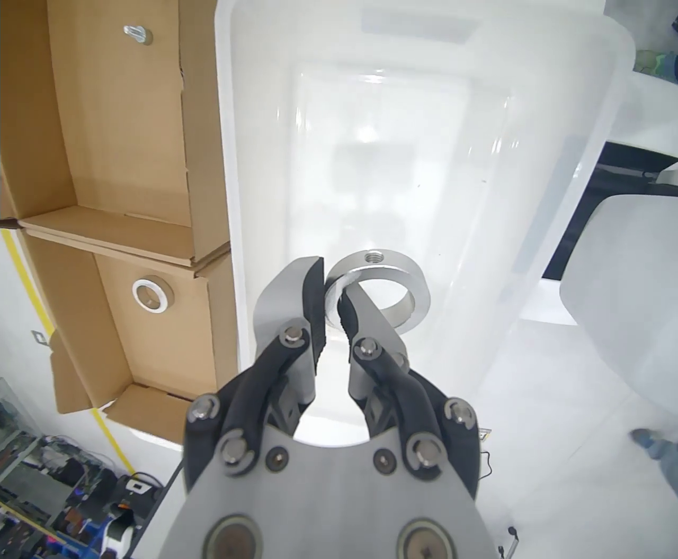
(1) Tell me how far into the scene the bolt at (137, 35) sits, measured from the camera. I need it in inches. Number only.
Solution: 7.4
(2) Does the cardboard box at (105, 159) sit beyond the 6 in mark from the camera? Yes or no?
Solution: yes
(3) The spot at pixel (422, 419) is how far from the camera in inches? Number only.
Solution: 2.6
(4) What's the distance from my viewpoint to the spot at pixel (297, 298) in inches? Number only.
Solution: 3.9
